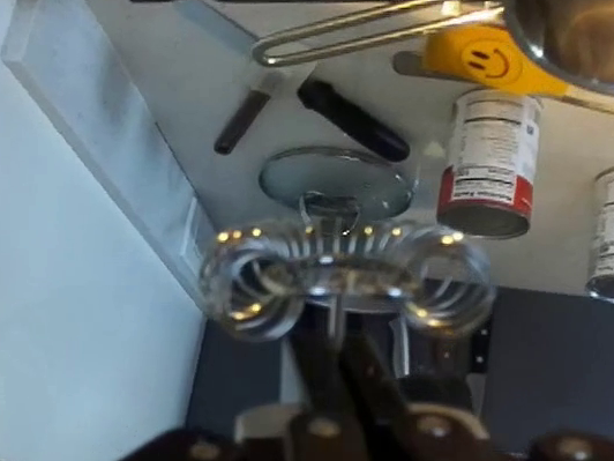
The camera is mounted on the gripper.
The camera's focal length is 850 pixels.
**Question:** How far is point (x=418, y=135) from me, looking through this camera, in m? Reply in plain English.
**Answer:** The camera sees point (x=418, y=135) at a depth of 0.855 m.

**Question:** I'd like the distance from the camera to point (x=262, y=30). Report lengths in m. Reply in plain English.
**Answer:** Along the camera's viewing axis, point (x=262, y=30) is 0.731 m out.

**Question:** Say the depth of point (x=225, y=79). Report lengths in m. Reply in plain English.
**Answer:** Point (x=225, y=79) is at a depth of 0.812 m.

